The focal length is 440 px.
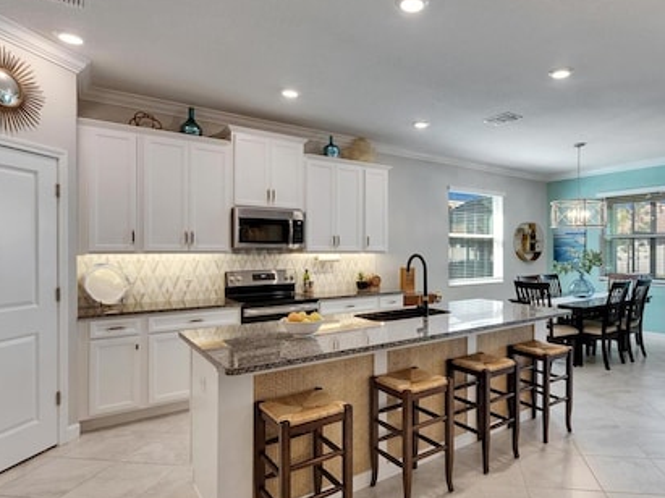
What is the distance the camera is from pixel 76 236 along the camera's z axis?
3762 mm

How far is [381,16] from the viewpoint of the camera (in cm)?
255

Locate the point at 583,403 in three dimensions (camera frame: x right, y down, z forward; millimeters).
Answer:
(2269, 1400, 3702)

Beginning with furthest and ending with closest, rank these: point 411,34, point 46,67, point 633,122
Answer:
point 633,122 → point 46,67 → point 411,34

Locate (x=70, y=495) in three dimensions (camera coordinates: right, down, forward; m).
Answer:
(-1.45, 1.41, 2.85)

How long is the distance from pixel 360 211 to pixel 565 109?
244 cm

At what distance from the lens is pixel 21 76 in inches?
129

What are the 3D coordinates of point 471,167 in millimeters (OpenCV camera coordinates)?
(2158, -1253, 6526)

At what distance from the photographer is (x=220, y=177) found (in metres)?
4.40

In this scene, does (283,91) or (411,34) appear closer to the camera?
(411,34)

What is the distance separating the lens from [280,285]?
192 inches

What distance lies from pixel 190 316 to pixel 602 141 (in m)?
4.98

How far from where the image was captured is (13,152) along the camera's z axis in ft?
10.6

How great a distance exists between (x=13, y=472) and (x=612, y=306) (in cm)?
551

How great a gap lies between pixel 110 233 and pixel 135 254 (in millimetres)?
352

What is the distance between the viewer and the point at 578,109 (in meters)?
3.88

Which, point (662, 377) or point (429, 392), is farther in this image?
point (662, 377)

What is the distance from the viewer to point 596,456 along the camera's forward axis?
2765mm

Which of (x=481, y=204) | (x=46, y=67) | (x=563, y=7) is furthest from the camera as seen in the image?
(x=481, y=204)

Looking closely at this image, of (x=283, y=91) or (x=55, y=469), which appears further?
(x=283, y=91)

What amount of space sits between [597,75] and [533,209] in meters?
4.55

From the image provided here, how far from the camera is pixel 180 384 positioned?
404cm

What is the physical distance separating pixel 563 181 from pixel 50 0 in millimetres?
7210
